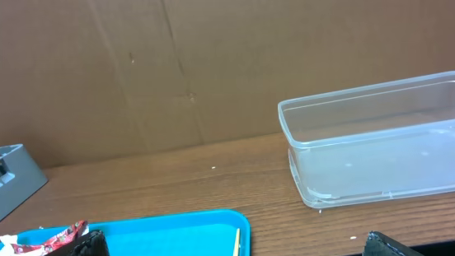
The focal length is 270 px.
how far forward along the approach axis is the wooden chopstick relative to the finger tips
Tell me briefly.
194mm.

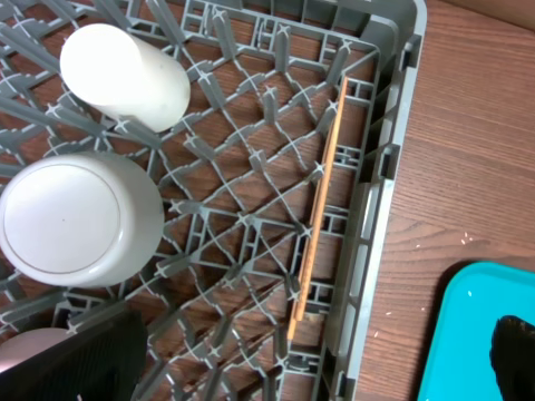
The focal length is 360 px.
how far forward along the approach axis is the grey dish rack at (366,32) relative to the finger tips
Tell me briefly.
330mm.

